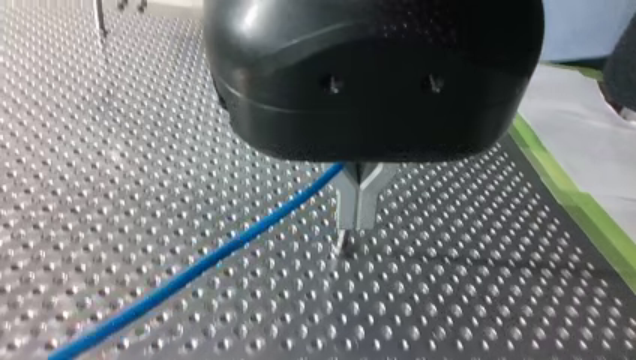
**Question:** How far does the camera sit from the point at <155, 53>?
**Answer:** approx. 61.3 centimetres

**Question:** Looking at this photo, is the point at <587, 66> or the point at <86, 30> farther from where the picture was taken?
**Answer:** the point at <587, 66>

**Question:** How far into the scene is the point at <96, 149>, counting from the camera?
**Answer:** approx. 42.7 centimetres

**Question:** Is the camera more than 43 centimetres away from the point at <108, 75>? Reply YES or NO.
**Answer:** YES

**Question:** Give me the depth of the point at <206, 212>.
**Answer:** approx. 38.3 centimetres

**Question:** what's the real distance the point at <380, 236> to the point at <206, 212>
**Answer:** approx. 15.0 centimetres

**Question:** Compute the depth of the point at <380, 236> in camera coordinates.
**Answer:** approx. 39.8 centimetres

